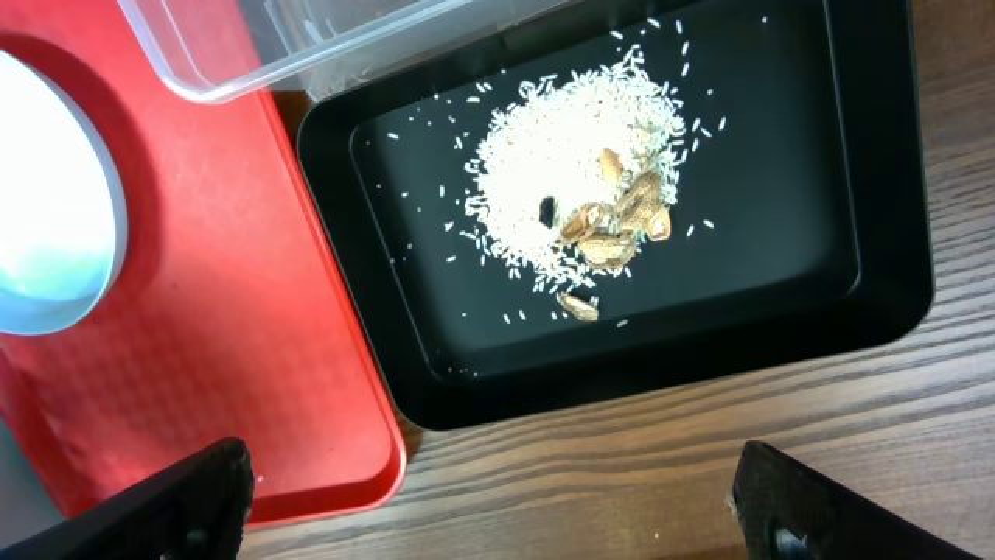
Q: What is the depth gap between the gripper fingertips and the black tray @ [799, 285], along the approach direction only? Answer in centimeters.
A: Approx. 17.2 cm
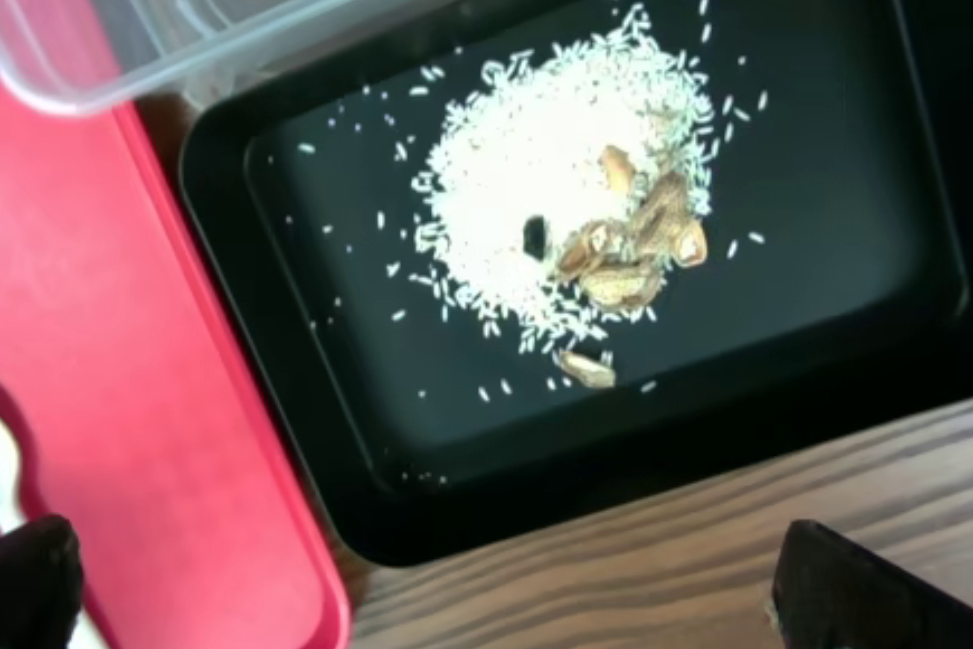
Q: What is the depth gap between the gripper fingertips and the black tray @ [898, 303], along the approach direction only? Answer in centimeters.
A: Approx. 18.1 cm
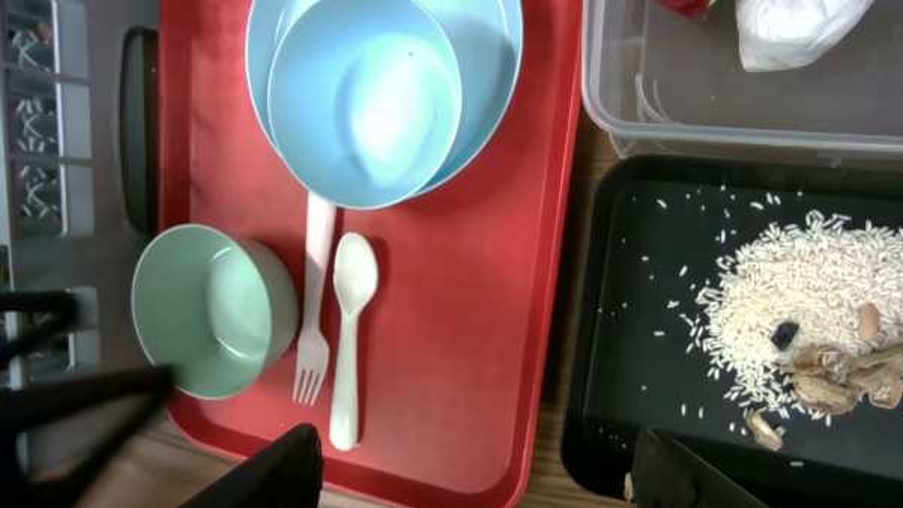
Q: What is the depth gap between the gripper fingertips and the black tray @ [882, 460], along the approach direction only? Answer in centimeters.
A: Approx. 12.5 cm
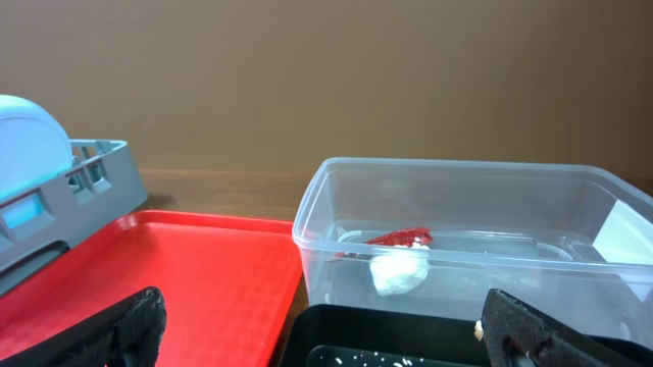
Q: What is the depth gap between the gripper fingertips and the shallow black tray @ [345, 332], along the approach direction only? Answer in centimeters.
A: Approx. 13.5 cm
